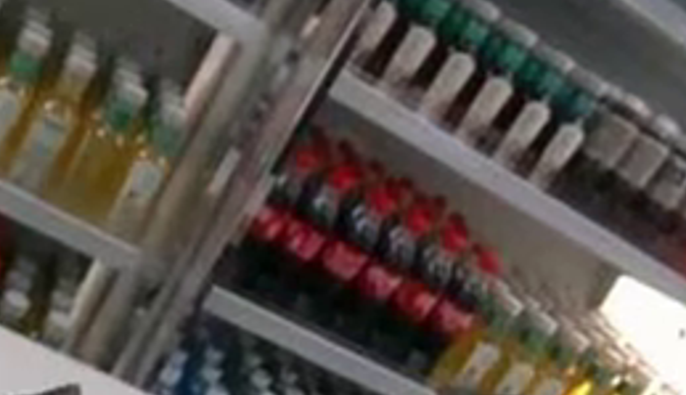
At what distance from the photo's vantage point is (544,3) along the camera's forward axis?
1.655 metres

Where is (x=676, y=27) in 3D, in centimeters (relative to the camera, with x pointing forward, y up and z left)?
(142.5, 26.0, -50.4)

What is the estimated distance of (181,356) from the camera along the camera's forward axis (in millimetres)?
1389

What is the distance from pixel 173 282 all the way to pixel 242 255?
17.4 cm

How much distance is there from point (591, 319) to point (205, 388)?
0.776 m

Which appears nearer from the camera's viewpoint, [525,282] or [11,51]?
[11,51]

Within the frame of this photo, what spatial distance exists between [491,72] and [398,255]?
1.015 feet

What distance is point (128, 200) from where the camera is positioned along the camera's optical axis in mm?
1202

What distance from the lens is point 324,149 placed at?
4.827ft

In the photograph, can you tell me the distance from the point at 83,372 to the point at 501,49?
2.990 feet

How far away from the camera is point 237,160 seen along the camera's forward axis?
1121 mm

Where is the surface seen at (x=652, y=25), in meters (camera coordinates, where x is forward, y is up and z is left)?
(1.448, 0.269, -0.476)

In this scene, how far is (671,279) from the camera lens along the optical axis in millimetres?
1533

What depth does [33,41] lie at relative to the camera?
1116mm

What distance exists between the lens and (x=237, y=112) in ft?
3.804

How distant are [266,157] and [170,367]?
16.79 inches

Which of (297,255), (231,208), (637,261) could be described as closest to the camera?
(231,208)

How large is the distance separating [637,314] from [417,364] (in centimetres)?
71.9

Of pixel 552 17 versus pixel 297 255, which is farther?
pixel 552 17

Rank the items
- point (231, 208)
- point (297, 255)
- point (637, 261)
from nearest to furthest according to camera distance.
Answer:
point (231, 208) → point (297, 255) → point (637, 261)

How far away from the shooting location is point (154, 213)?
1217 millimetres

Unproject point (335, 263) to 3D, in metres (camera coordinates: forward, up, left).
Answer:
(1.337, -0.100, 0.017)
